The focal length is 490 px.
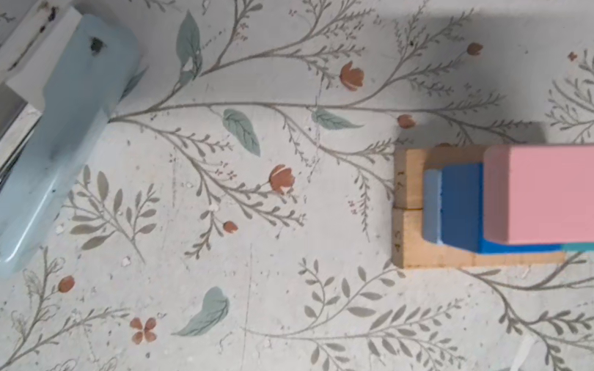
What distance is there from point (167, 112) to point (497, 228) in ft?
0.451

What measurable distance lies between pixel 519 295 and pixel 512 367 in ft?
0.109

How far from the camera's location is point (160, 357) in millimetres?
215

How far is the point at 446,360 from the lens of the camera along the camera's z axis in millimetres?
238

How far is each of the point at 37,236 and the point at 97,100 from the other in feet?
0.189

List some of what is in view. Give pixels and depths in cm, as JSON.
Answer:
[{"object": "pink block", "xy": [585, 191], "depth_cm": 16.3}, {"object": "pale blue stapler", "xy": [24, 141], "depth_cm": 17.8}]

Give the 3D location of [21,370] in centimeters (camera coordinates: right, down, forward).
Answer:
(-12.1, 7.6, 20.4)

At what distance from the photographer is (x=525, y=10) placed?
241mm

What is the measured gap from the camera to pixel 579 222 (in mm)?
163

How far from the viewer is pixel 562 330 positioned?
9.74 inches

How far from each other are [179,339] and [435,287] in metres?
0.121

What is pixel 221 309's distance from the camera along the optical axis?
0.219 meters

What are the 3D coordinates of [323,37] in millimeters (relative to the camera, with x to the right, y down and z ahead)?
(11, -61, 225)

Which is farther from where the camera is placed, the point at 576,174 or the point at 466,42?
the point at 466,42

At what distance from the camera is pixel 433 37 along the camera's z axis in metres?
0.234

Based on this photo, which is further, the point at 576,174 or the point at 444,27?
the point at 444,27

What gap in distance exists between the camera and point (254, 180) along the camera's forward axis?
0.221 m

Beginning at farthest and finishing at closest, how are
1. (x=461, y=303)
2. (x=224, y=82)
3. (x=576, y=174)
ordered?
(x=461, y=303) → (x=224, y=82) → (x=576, y=174)
